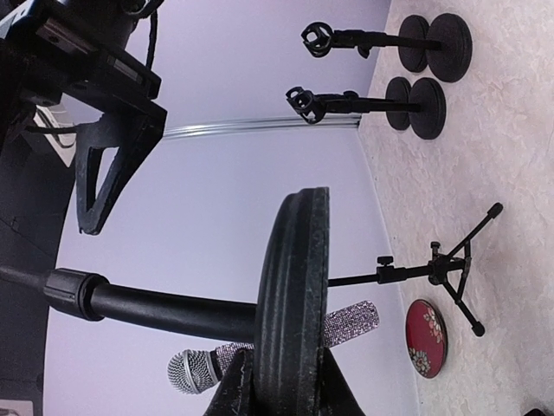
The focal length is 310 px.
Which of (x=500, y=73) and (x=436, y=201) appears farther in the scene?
(x=436, y=201)

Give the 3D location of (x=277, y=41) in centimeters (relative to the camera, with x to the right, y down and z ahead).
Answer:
(-0.2, -42.8, 70.6)

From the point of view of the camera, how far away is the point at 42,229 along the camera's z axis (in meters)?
2.031

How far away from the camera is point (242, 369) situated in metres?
0.078

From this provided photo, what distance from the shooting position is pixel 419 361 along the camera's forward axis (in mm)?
525

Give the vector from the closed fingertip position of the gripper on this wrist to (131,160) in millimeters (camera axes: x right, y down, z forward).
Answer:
(-79, -76, 53)

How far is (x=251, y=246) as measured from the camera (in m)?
0.760

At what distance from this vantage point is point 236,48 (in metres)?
0.712

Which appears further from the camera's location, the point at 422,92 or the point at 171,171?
the point at 171,171

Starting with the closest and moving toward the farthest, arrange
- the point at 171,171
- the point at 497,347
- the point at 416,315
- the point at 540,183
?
the point at 540,183, the point at 497,347, the point at 416,315, the point at 171,171

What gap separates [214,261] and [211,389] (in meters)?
0.311

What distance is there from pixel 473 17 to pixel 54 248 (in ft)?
9.442

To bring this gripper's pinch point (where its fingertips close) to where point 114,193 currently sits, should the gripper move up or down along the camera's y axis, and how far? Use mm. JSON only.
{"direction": "up", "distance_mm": 59}

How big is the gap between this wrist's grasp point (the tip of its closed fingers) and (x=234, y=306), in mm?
31

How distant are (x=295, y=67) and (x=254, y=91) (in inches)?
5.63

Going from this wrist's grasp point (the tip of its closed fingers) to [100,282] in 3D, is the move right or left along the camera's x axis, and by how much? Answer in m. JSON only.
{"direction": "left", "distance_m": 0.088}

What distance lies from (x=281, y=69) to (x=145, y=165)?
502 millimetres

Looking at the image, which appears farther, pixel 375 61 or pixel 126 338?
pixel 375 61

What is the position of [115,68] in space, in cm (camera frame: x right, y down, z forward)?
(-7.8, -6.6, 12.2)

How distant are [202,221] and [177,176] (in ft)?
0.584

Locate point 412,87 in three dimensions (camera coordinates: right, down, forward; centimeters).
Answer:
(24.9, -22.3, 50.2)

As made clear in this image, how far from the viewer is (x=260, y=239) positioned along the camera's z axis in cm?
76.8

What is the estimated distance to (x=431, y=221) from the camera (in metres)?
0.514

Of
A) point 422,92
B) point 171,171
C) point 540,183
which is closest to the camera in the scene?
point 540,183

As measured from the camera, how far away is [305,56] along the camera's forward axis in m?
0.757

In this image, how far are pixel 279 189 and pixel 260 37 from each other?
1.345ft

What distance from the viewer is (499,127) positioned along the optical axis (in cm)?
31.1
